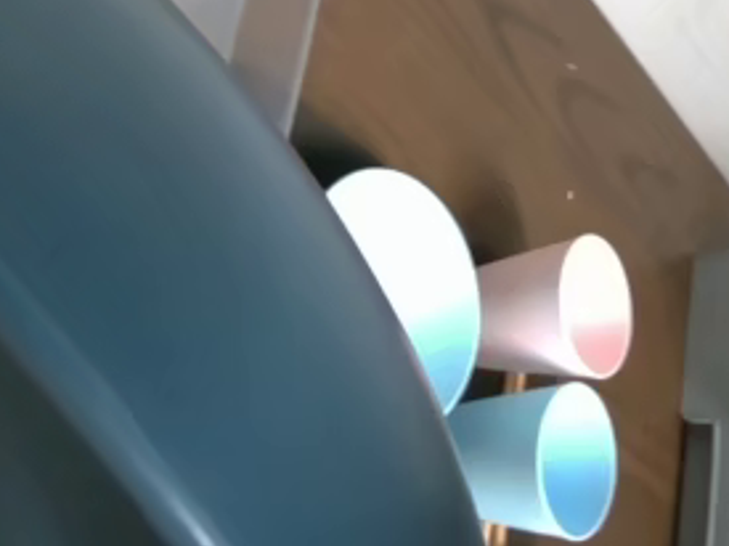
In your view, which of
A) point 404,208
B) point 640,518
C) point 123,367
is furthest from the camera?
point 640,518

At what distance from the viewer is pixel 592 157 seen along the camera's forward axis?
2.108 feet

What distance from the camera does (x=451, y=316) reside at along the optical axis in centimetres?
43.0

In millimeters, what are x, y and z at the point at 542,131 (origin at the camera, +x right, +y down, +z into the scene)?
(125, -99, 594)

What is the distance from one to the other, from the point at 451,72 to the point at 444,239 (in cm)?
14.5

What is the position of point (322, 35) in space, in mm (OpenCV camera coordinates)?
(-20, -120, 447)

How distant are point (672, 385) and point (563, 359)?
31.6 cm

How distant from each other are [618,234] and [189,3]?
42.3cm

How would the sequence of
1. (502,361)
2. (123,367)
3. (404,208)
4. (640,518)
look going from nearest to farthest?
(123,367), (404,208), (502,361), (640,518)

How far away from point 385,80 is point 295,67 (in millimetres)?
191

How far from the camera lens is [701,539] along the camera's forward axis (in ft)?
2.12

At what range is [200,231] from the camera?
59 mm

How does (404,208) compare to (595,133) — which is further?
(595,133)

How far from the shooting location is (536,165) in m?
0.58

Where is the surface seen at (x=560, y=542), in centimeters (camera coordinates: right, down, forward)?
(13.0, 17.8, 55.2)

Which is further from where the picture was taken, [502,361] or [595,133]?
[595,133]

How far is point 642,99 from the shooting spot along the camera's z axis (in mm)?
722

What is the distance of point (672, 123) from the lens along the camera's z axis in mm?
760

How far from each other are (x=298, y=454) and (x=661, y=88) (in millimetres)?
764

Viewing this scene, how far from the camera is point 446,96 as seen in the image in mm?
518

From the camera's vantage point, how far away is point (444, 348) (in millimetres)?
426

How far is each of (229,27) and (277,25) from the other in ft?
0.07

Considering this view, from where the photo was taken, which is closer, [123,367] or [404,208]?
[123,367]
